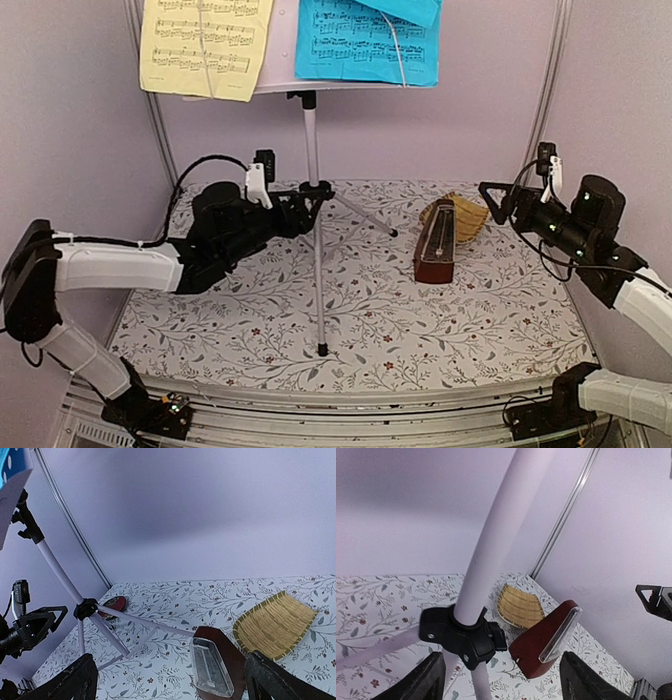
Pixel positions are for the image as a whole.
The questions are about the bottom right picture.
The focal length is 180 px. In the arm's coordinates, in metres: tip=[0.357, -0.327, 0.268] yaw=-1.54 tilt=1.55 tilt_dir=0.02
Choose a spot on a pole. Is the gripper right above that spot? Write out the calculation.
Pole: pixel (493, 537)
Spot straight below the gripper: (476, 694)
Gap right in the picture ≈ -0.029 m (measured in the arm's xy plane; from this camera angle, the point appears right of the landing spot)
Gap up in the picture ≈ 0.030 m
Picture right, in the arm's axes = (cos(yaw), sin(yaw)) = (cos(-1.54), sin(-1.54)) = (0.031, -1.000)
Picture up, in the arm's axes = (-sin(yaw), cos(yaw)) = (1.000, 0.031)
Move = gap right · picture right + gap up · picture up = -0.029 · (0.031, -1.000) + 0.030 · (1.000, 0.031) = (0.029, 0.030) m
Target = tip + move = (0.357, -0.327) + (0.029, 0.030) = (0.386, -0.297) m
Length of the move = √(0.029² + 0.030²) = 0.042 m
Lined up (within 0.02 m)? 0.042 ≥ 0.02, so no
